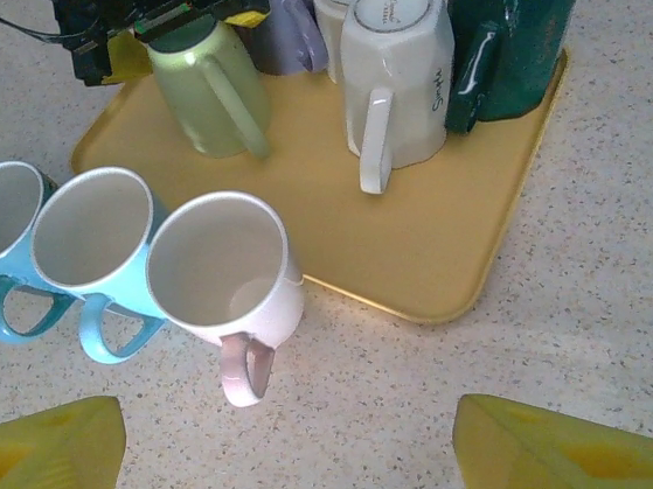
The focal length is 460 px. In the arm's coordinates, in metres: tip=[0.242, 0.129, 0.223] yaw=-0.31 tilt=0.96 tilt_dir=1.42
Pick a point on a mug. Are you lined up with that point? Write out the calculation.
Mug: pixel (397, 36)
Spot straight below the gripper: (367, 464)
Gap right in the picture ≈ 0.047 m
Gap up in the picture ≈ 0.224 m
Picture right, in the arm's axes = (cos(yaw), sin(yaw)) = (cos(-0.31), sin(-0.31)) = (0.952, -0.305)
Picture up, in the arm's axes = (-sin(yaw), cos(yaw)) = (0.305, 0.952)
Move = gap right × picture right + gap up × picture up = 0.047 × (0.952, -0.305) + 0.224 × (0.305, 0.952) = (0.113, 0.199) m
Target = tip + move = (0.242, 0.129) + (0.113, 0.199) = (0.355, 0.328) m
Distance to move = √(0.113² + 0.199²) = 0.229 m
Lined up (within 0.02 m)? 0.229 ≥ 0.02, so no
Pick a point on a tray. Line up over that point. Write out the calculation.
Tray: pixel (410, 250)
Spot straight below the gripper: (367, 464)
Gap right in the picture ≈ 0.043 m
Gap up in the picture ≈ 0.138 m
Picture right, in the arm's axes = (cos(yaw), sin(yaw)) = (cos(-0.31), sin(-0.31)) = (0.952, -0.305)
Picture up, in the arm's axes = (-sin(yaw), cos(yaw)) = (0.305, 0.952)
Move = gap right × picture right + gap up × picture up = 0.043 × (0.952, -0.305) + 0.138 × (0.305, 0.952) = (0.083, 0.118) m
Target = tip + move = (0.242, 0.129) + (0.083, 0.118) = (0.325, 0.247) m
Distance to move = √(0.083² + 0.118²) = 0.144 m
Lined up before moving (within 0.02 m)? 0.144 ≥ 0.02, so no
